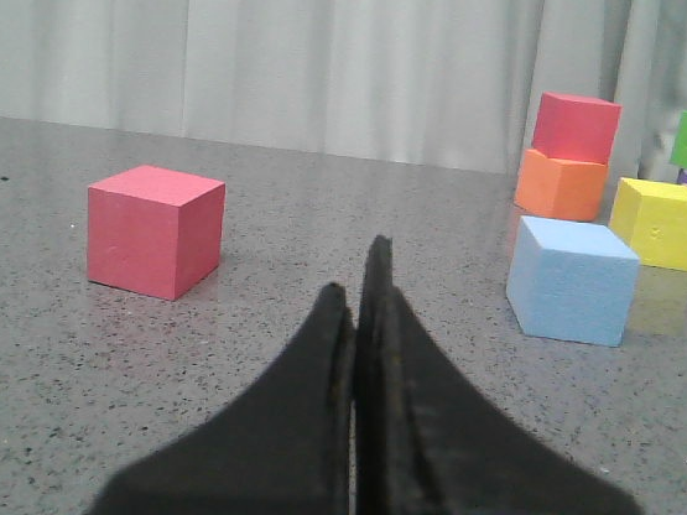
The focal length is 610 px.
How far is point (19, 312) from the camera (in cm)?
33.3
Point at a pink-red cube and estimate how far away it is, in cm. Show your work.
Pixel: (156, 218)
Endpoints: (87, 227), (221, 237)
Span in the image = √((221 - 87)² + (237 - 227)²) = 134 px
Physical span ≈ 8.1 cm
Depth = focal length · physical span / span in the image = 610 · 8.1 / 134 = 36.9 cm
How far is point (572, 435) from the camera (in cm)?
28.7
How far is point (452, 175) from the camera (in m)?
0.761
